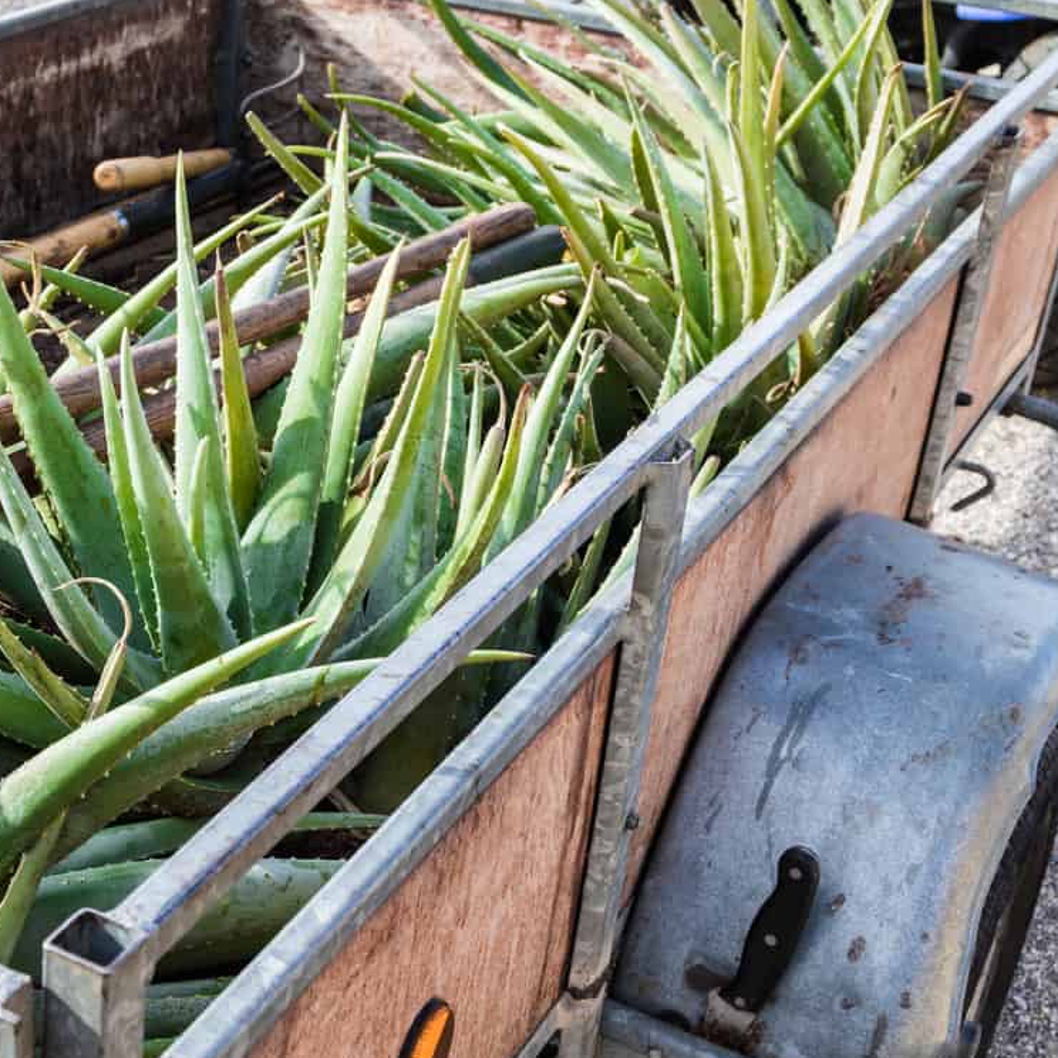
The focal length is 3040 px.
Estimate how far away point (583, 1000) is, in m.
2.36
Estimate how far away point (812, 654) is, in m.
2.48
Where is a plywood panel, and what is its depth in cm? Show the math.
Pixel: (791, 531)
Edges: (632, 879), (950, 287)
Apparent size = √((950 - 632)² + (879 - 287)²) = 672 px
Physical size ≈ 56.4 cm
Distance = focal length × physical size / apparent size = 3040 × 56.4 / 672 = 255.1 cm
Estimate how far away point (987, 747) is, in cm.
243.9
